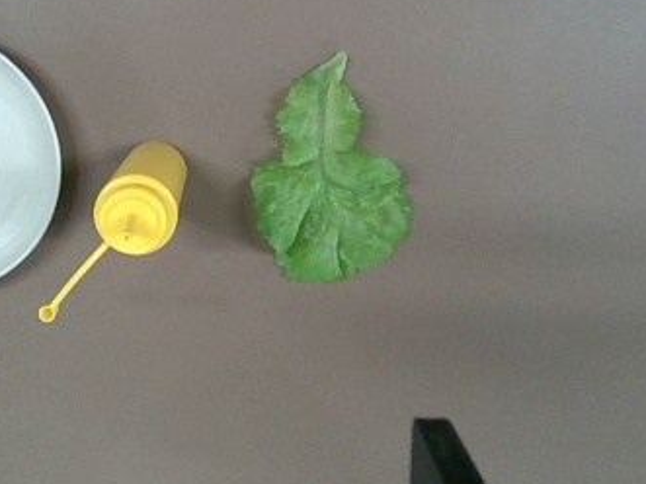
Does nudging the yellow squeeze bottle @ x=139, y=201 on its right side, as the camera sees it, move it farther or closer, relative to the leaf @ x=330, y=201? farther
If the leaf @ x=330, y=201 were packed so it is in the same image column as the yellow squeeze bottle @ x=139, y=201, would that mean pushing it right? no
